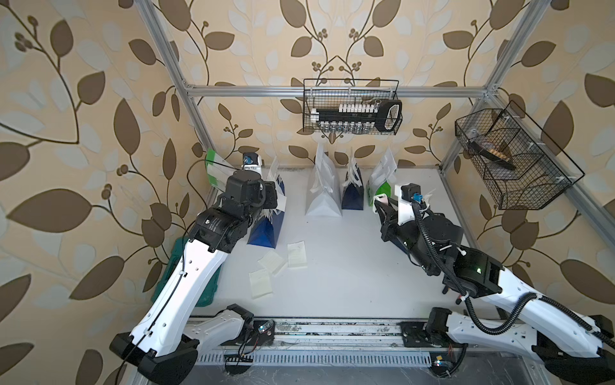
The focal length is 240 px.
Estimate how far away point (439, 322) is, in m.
0.649
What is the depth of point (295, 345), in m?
0.737
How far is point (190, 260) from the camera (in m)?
0.412
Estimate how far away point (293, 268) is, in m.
0.899
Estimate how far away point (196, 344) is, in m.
0.458
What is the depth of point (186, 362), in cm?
41.8
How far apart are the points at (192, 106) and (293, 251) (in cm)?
73.2
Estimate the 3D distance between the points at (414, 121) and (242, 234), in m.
0.925
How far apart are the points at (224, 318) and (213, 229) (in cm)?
31.0
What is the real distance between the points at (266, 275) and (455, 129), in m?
0.894
